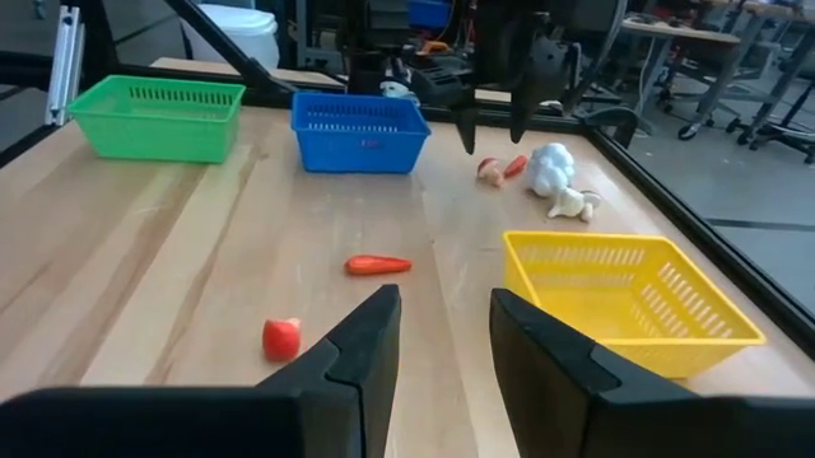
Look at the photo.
Need to know: does aligning with the yellow tray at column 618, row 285 require a leftward move of the jaws? Return a boolean.
False
Project the fingertip-to-yellow tray vector onto the approach axis: how long is it?
The along-axis distance from the fingertips to the yellow tray works out to 8.9 inches.
